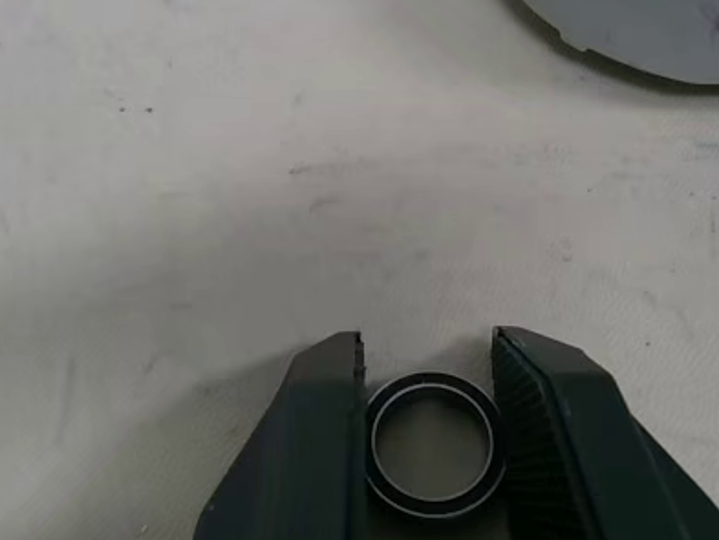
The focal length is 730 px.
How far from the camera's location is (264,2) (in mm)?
146

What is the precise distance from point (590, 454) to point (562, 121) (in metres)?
0.073

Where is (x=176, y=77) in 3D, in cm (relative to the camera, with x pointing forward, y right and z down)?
(13.5, -3.4, -3.6)

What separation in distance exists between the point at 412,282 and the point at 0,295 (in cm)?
6.4

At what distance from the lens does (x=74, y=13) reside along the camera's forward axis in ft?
0.482

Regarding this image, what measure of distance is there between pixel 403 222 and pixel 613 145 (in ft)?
0.128

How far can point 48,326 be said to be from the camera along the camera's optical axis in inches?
4.25

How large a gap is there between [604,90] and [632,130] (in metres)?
0.010

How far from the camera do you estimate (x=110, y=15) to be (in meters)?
0.146

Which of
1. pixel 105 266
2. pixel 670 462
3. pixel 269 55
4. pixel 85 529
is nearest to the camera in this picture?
pixel 670 462

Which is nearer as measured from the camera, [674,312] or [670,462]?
[670,462]

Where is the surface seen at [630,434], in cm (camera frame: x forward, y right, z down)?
(7.1, 2.7, 1.7)

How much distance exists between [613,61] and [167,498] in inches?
4.20

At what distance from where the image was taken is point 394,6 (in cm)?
14.3

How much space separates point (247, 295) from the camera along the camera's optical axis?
0.109m

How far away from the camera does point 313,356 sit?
0.309ft

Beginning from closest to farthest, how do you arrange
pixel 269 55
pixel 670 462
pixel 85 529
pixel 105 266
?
pixel 670 462, pixel 85 529, pixel 105 266, pixel 269 55

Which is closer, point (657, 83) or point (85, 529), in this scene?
point (85, 529)

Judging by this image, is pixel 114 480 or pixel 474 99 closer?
pixel 114 480

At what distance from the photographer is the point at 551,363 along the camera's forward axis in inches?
3.34

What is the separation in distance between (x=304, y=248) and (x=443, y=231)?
0.022 m

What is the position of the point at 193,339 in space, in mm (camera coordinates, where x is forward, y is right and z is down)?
(105, -24, 10)

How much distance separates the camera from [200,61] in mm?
137
